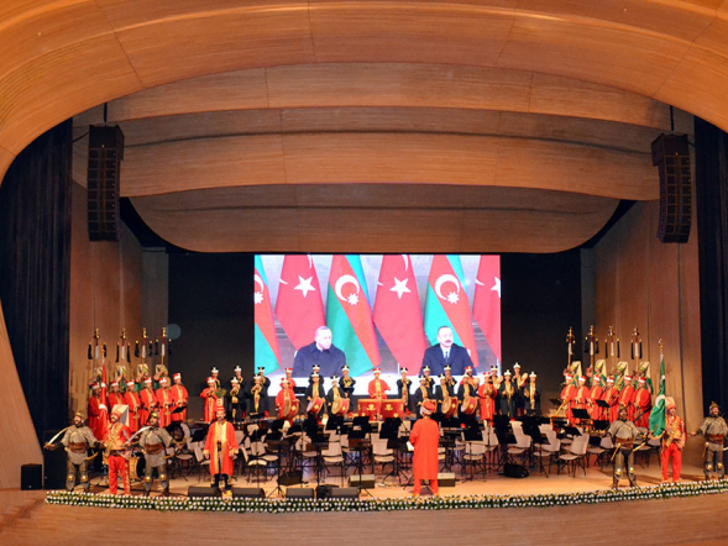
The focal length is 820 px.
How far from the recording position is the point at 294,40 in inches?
483

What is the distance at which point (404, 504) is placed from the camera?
1132 centimetres

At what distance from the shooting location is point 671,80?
12.8 meters

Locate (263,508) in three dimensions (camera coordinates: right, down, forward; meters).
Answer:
(-1.36, 3.21, 11.25)

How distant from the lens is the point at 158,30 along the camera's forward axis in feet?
38.3

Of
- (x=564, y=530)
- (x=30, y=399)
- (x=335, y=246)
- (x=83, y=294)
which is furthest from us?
(x=335, y=246)

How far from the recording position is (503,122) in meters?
16.7

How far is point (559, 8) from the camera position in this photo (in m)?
11.2

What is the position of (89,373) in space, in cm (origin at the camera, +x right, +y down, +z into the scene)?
(-566, 208, 1714)

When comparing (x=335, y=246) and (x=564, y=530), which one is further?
(x=335, y=246)

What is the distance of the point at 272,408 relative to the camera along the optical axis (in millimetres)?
22144

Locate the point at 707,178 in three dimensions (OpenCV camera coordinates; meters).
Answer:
(6.15, -1.69, 14.54)

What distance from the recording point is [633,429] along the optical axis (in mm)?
12540

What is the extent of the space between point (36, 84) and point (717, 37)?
9.92 meters

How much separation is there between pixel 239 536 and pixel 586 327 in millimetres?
14297

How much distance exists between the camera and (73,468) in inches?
480

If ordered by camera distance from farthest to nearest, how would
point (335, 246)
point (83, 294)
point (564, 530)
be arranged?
point (335, 246), point (83, 294), point (564, 530)

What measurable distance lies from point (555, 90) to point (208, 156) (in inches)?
281

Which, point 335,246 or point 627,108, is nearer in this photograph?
point 627,108

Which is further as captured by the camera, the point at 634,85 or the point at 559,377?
the point at 559,377

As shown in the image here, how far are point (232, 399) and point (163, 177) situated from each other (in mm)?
4892

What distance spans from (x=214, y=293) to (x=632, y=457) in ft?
42.0

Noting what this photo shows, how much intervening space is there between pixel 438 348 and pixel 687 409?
7147 millimetres
